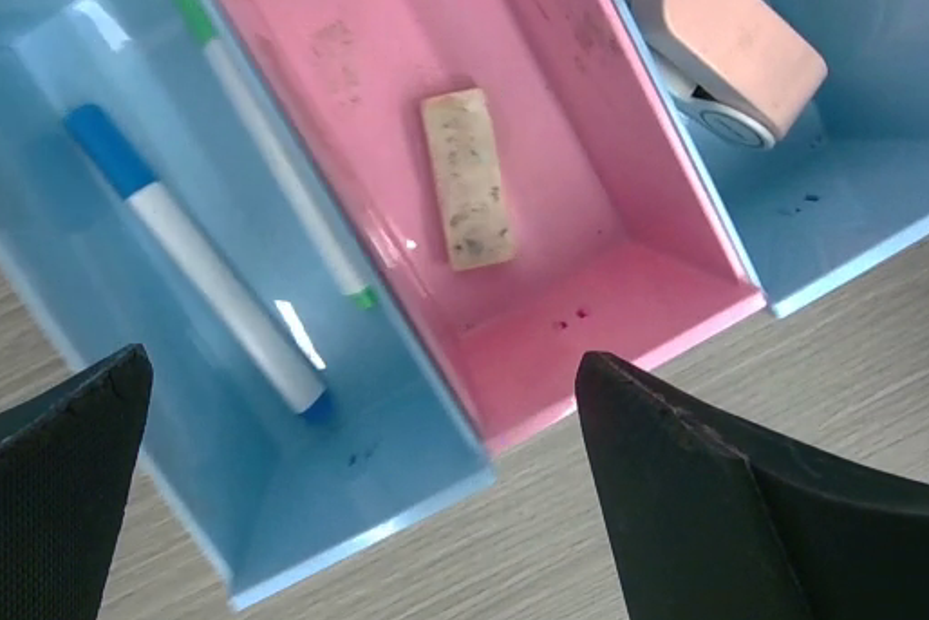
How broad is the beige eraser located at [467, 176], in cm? I'd estimate 2.1 centimetres.
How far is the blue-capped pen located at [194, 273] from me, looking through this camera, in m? I'd say 0.228 metres.
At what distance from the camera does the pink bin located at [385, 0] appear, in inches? Around 8.6 inches.
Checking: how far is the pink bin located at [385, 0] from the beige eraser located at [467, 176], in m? About 0.059 metres, straight-line.
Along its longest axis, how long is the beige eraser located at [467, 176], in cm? close to 5.5 centimetres
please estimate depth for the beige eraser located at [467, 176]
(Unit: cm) I'd estimate 21.6 centimetres.
